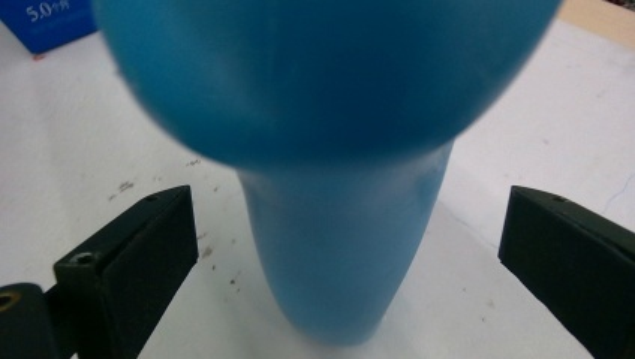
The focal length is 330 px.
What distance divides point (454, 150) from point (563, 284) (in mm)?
136

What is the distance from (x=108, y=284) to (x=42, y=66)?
1.037ft

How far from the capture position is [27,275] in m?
0.175

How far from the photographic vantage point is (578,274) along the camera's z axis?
7.1 cm

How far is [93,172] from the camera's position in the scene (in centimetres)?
21.0

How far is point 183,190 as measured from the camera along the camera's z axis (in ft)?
0.293

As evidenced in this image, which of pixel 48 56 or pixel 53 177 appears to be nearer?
pixel 53 177

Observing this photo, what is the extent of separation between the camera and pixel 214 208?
18.9 cm

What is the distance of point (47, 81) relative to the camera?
26.6 centimetres

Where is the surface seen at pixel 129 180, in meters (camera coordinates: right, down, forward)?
(-0.118, 0.001, 0.204)

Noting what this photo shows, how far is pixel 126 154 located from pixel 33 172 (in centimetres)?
6.1

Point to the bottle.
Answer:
[337,247]

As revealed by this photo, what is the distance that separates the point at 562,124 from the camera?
8.07 inches

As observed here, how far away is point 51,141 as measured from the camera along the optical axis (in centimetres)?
22.8

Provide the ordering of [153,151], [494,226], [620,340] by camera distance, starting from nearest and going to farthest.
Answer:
[620,340], [494,226], [153,151]

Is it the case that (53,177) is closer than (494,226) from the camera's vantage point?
No

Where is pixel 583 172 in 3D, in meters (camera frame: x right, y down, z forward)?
(0.153, -0.004, 0.185)

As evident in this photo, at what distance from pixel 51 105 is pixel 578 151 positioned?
368mm
